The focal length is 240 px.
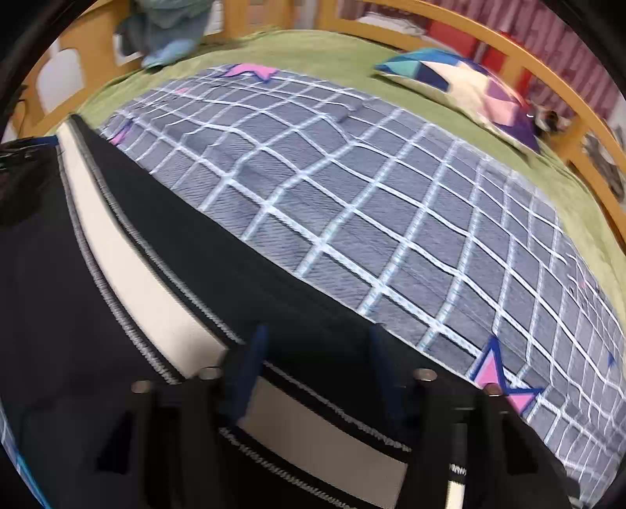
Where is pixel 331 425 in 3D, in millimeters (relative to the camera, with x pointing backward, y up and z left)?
(-97, -75, -7)

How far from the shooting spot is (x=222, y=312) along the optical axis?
0.379 feet

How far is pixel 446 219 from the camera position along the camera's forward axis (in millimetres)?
162

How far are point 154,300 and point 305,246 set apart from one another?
0.094 m

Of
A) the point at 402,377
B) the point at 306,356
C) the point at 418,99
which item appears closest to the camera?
the point at 402,377

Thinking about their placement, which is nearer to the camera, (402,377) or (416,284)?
(402,377)

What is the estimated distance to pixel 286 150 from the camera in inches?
6.80

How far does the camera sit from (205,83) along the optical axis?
0.822 ft

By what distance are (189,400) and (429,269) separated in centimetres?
14.1

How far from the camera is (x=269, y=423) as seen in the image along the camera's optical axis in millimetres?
94

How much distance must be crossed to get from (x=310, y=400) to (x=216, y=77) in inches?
17.82

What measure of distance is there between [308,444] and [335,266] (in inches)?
3.77

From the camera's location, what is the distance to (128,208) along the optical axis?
0.455ft

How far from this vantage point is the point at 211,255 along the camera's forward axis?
0.130 metres

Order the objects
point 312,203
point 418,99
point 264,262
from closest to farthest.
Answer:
point 264,262, point 312,203, point 418,99

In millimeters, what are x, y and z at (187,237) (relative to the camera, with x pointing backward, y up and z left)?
(-133, 19, 80)

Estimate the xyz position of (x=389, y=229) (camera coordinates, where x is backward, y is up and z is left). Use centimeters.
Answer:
(-15.0, 2.4, -4.7)

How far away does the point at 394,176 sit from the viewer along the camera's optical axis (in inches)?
7.10

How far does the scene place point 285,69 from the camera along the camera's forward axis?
33.4cm

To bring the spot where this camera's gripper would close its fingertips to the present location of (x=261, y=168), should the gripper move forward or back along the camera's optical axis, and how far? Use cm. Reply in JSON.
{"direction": "forward", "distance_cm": 3.1}

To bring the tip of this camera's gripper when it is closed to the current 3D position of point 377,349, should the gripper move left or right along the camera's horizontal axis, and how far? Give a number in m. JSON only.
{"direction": "right", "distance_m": 0.025}

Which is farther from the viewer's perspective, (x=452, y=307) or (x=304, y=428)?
(x=452, y=307)

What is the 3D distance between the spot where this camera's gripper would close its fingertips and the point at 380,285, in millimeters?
43

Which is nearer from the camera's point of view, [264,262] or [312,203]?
[264,262]

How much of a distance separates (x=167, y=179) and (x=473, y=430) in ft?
0.776

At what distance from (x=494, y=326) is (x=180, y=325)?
190 mm

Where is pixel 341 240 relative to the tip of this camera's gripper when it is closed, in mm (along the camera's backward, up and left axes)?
(-13, 52, -13)
